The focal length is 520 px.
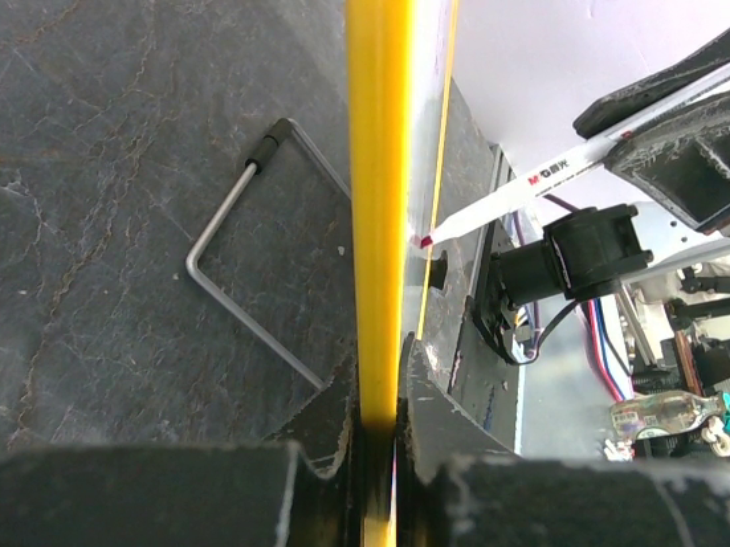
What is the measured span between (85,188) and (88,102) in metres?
0.042

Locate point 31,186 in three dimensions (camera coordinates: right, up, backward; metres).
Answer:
(-0.122, 0.032, -0.195)

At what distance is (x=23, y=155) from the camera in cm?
19.6

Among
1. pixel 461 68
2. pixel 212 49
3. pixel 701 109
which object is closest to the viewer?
pixel 701 109

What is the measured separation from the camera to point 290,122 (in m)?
0.346

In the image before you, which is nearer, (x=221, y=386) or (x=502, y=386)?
(x=221, y=386)

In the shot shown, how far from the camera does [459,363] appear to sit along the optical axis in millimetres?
445

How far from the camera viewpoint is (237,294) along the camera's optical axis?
0.858 ft

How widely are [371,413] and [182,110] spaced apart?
23.2 cm

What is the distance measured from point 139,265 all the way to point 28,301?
4.7 cm

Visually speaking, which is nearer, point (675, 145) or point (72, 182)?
point (675, 145)

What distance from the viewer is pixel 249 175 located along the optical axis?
0.293 m

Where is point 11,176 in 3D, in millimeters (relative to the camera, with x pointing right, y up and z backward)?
(-126, 34, -190)

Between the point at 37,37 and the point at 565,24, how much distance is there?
0.654m

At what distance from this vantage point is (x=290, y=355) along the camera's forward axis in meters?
0.277

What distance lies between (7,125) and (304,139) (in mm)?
184

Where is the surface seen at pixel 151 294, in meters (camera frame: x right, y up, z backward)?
(-0.089, -0.009, -0.222)

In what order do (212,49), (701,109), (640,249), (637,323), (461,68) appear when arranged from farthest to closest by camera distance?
(637,323), (461,68), (640,249), (212,49), (701,109)

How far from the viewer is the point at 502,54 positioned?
71.7 centimetres

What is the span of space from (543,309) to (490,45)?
14.69 inches

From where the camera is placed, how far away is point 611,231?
486mm

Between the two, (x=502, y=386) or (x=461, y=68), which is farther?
(x=461, y=68)

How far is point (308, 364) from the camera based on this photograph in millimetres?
287
